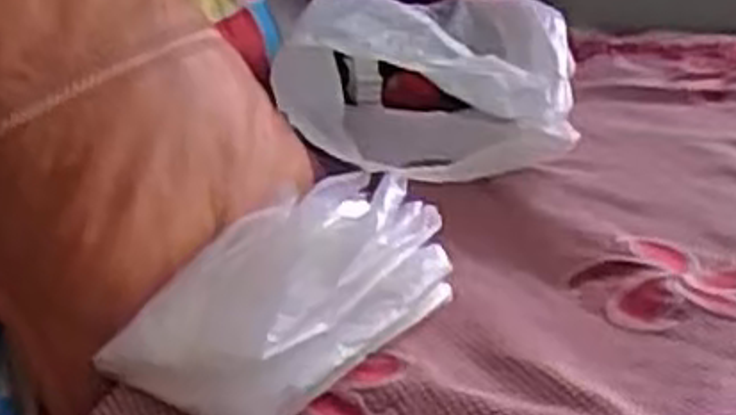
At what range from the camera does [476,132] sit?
3.712ft

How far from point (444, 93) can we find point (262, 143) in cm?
22.4

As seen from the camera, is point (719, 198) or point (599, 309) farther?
point (719, 198)

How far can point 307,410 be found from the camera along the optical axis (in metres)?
0.775

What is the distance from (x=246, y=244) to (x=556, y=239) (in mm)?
258

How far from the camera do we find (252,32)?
1.248 metres

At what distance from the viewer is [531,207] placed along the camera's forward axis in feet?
3.338

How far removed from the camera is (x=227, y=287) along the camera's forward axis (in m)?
0.825

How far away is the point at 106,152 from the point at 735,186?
1.707 feet

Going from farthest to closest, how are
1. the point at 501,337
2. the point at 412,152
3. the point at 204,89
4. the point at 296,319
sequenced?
the point at 412,152, the point at 204,89, the point at 501,337, the point at 296,319

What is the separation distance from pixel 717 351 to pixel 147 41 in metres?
0.469

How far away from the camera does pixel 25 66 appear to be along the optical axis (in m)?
0.838

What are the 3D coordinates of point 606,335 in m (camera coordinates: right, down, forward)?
(0.166, 0.089, 0.865)

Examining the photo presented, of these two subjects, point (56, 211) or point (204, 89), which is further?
point (204, 89)

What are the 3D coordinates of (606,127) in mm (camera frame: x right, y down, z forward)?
(218, -74, 1134)

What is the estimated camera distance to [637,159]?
1073 mm

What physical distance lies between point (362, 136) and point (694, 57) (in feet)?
1.150

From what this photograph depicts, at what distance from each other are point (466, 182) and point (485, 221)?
64 mm

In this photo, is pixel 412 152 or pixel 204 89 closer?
pixel 204 89

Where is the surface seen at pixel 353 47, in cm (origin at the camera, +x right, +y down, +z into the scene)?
(-1.3, -14.6, 111.1)

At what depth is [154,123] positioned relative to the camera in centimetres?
83.7

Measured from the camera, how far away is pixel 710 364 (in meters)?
0.816

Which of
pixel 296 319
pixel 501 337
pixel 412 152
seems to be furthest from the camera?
pixel 412 152
